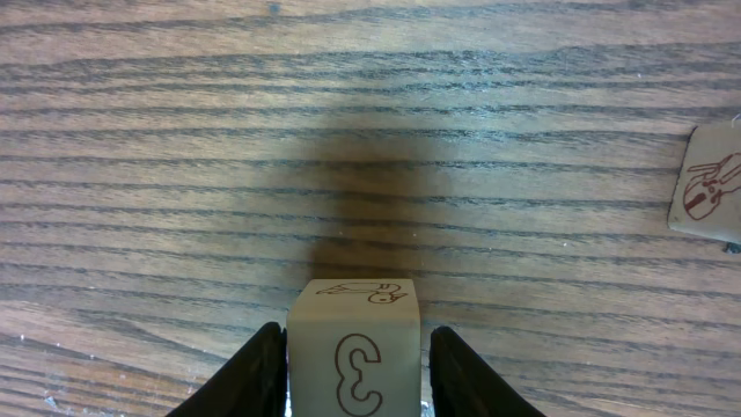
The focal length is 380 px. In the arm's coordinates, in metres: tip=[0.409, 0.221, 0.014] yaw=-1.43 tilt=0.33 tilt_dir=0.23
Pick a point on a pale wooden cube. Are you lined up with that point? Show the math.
Pale wooden cube: at (353, 353)
Going straight down, the gripper lands at: (366, 344)
Error right in the picture ≈ -0.002 m
Error up in the picture ≈ 0.004 m
Picture right, in the arm's axes = (cos(yaw), sin(yaw)) = (cos(-1.43), sin(-1.43)) = (0.140, -0.990)
Picture up, in the arm's axes = (-sin(yaw), cos(yaw)) = (0.990, 0.140)
Move = error right × picture right + error up × picture up = -0.002 × (0.140, -0.990) + 0.004 × (0.990, 0.140) = (0.004, 0.003) m
Target = tip + move = (0.409, 0.221) + (0.004, 0.003) = (0.413, 0.224) m
Distance to move = √(0.004² + 0.003²) = 0.005 m
Lined up (within 0.02 m)? 0.005 < 0.02, so yes
